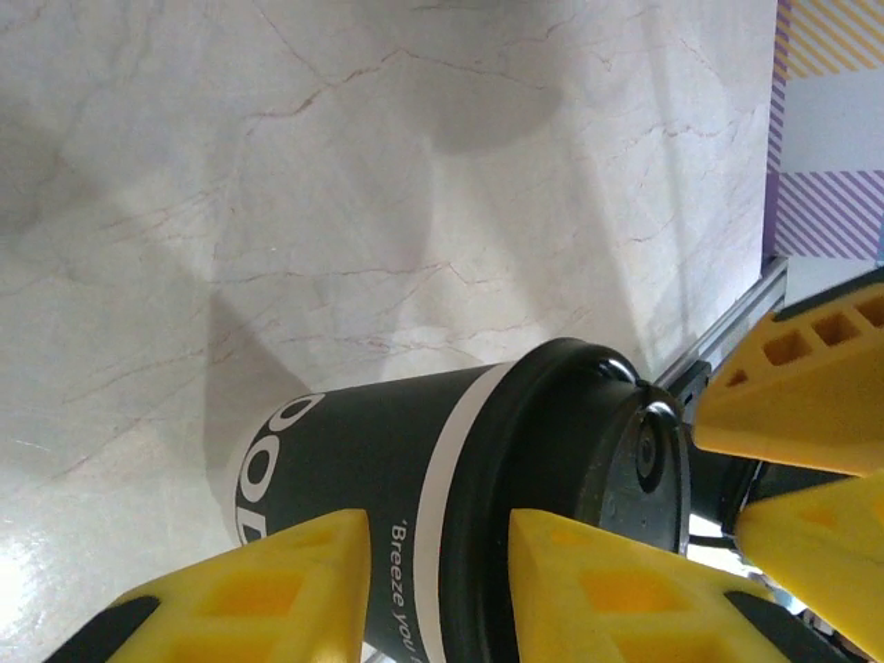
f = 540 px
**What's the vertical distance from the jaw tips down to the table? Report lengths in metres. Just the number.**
0.112

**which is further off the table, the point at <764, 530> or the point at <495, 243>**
point at <764, 530>

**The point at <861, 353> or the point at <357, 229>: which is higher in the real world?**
point at <861, 353>

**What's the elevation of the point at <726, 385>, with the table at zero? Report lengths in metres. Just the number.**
0.124

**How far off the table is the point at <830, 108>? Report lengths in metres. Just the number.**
0.025

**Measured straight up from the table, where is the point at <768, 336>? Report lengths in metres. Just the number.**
0.128

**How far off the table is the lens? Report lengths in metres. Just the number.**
0.171

